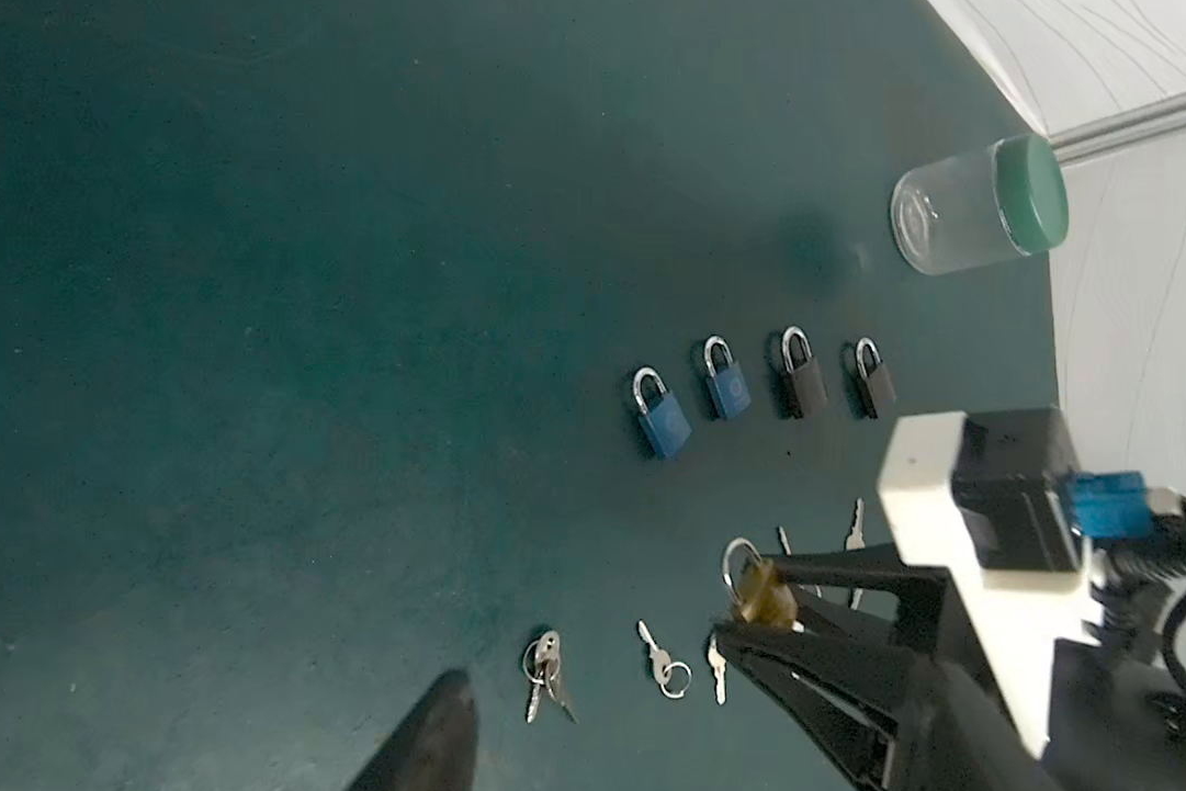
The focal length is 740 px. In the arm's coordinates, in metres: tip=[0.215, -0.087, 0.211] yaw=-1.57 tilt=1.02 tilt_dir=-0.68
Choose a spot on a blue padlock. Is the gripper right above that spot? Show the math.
Blue padlock: pixel (659, 418)
Going straight down, the gripper lands at: (215, 590)
Error right in the image: about 0.182 m
Error up in the image: about 0.063 m
Image right, in the arm's axes = (cos(yaw), sin(yaw)) = (cos(-1.57), sin(-1.57)) = (0.001, -1.000)
Image up, in the arm's axes = (-sin(yaw), cos(yaw)) = (1.000, 0.001)
Move = error right * image right + error up * image up = 0.182 * (0.001, -1.000) + 0.063 * (1.000, 0.001) = (0.063, -0.182) m
Goal = tip + move = (0.215, -0.087) + (0.063, -0.182) = (0.278, -0.269) m
Distance to move = sqrt(0.063^2 + (-0.182)^2) = 0.193 m
Lined up (within 0.02 m)? 0.193 >= 0.02, so no
